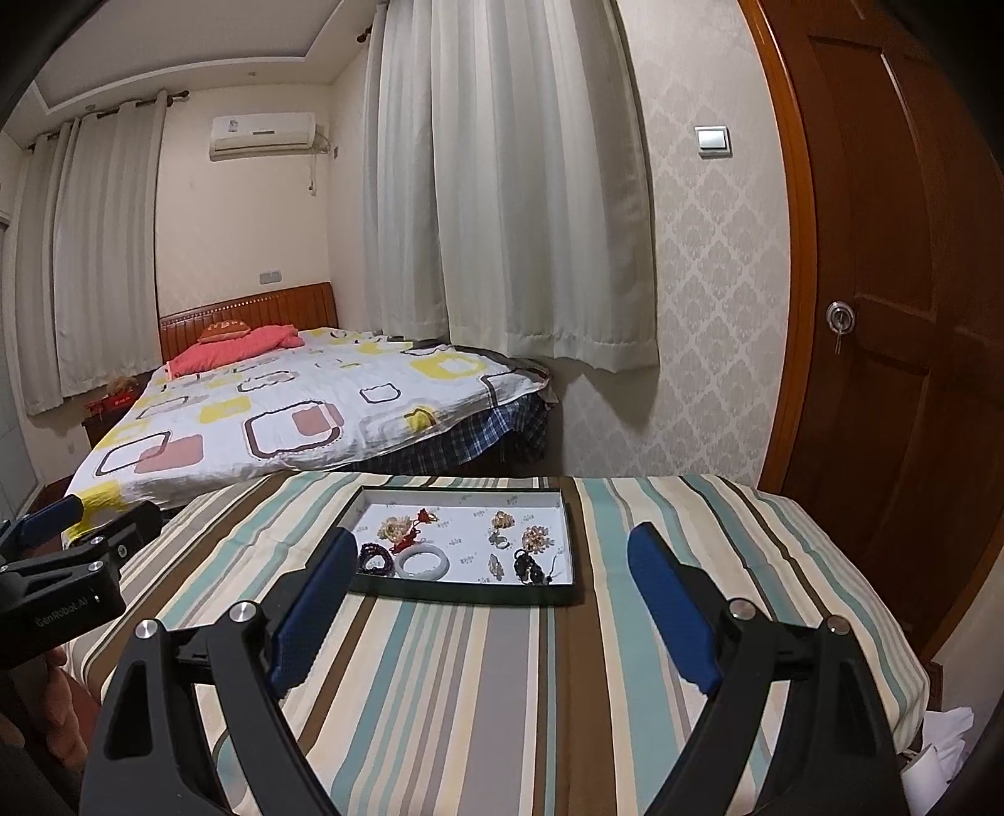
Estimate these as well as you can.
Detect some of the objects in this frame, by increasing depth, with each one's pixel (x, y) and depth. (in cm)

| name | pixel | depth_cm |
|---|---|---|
| bed | [429, 709] | 28.4 |
| dark beaded bracelet | [529, 572] | 45.7 |
| shallow rectangular tray | [480, 572] | 46.5 |
| dark beaded bracelet | [369, 551] | 49.6 |
| grey curtain | [543, 202] | 97.8 |
| bed | [341, 399] | 103.6 |
| grey curtain | [406, 294] | 151.2 |
| red pillow | [202, 358] | 178.5 |
| red pillow | [228, 329] | 196.4 |

